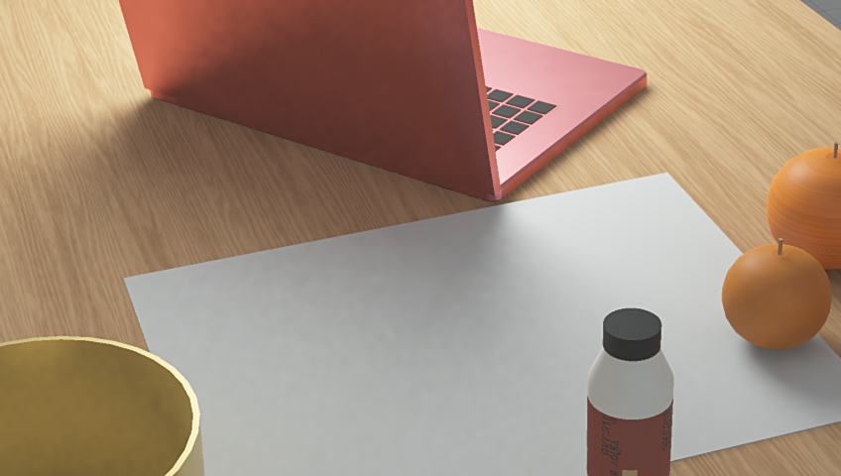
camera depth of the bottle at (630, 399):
94.0 cm.
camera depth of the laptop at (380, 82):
126.0 cm.
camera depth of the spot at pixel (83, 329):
115.5 cm.
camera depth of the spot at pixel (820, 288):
108.0 cm.
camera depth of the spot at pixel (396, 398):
107.9 cm.
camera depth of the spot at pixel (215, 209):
128.0 cm.
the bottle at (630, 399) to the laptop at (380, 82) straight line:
39.5 cm.
